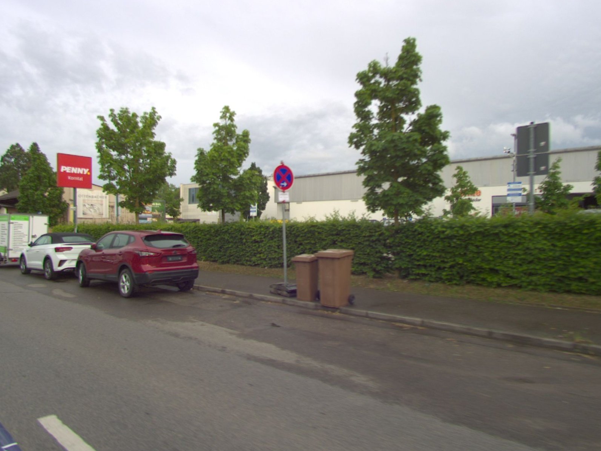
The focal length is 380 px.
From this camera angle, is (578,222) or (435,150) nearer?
(578,222)

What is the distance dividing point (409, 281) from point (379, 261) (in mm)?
955

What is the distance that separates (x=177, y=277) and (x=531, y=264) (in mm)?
7729

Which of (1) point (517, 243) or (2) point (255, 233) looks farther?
(2) point (255, 233)

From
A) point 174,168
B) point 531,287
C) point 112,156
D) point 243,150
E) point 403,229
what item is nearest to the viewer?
point 531,287

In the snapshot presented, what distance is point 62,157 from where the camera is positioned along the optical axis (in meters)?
22.4

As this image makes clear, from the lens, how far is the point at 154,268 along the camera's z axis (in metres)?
8.51

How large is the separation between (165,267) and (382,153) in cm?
593

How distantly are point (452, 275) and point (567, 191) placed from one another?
17.4 m

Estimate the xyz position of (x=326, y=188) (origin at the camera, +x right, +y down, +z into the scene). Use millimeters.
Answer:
(3534, -5018, 53184)

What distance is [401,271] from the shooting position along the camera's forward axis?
9913 millimetres

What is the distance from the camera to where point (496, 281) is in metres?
8.42

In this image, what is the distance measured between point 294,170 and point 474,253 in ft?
14.4

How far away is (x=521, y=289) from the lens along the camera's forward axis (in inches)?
318

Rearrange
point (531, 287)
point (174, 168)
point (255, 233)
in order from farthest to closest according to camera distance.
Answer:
point (174, 168) > point (255, 233) > point (531, 287)

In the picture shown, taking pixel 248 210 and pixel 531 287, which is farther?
pixel 248 210

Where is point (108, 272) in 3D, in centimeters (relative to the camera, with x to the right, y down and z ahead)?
(-481, 114, 918)

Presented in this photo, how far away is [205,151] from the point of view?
43.7 ft

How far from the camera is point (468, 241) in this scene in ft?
28.5

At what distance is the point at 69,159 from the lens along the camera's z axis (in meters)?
22.7

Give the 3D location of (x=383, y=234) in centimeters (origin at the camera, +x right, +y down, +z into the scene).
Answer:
(220, 23, 1017)

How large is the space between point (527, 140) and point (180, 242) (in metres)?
8.12

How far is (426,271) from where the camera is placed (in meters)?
9.30
